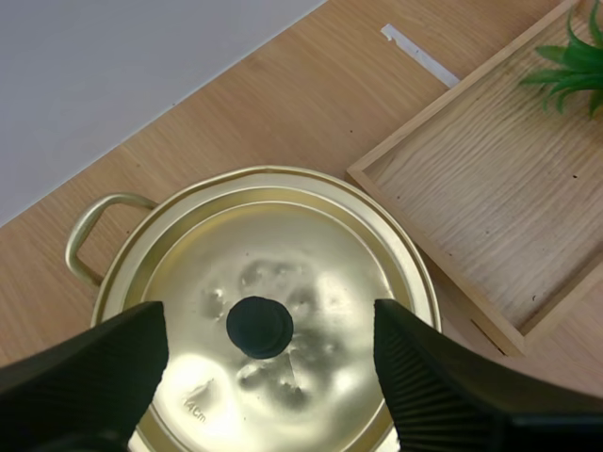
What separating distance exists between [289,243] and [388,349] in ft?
0.32

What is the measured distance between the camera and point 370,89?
30.4 centimetres

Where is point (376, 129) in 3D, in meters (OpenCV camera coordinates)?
(0.054, -0.076, 0.292)

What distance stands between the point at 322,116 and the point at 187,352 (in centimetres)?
20.6

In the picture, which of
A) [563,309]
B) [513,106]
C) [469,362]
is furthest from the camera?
[513,106]

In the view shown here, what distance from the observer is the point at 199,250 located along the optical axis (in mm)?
195

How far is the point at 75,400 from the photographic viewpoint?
7.4cm

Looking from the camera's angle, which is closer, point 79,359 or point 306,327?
point 79,359

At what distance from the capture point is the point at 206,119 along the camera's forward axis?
0.30 metres

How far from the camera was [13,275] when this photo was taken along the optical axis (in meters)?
0.27

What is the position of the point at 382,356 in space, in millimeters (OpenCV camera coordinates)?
(22, 39, 108)

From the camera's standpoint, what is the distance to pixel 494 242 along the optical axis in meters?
0.25

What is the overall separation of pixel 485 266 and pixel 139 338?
0.724 ft

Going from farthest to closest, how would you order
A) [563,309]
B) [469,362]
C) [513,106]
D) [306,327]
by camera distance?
[513,106] > [563,309] > [306,327] > [469,362]

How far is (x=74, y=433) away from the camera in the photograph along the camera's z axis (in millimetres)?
73

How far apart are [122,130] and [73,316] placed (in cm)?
15.1

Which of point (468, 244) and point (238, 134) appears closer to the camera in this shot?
point (468, 244)

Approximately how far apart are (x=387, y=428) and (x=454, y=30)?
0.32 metres

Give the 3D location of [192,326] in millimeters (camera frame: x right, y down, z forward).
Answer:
(-57, 50, 179)

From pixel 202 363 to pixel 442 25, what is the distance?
1.085 feet

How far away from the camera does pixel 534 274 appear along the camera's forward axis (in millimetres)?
243

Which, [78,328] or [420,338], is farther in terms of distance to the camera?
[78,328]

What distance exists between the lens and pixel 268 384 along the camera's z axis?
6.61 inches
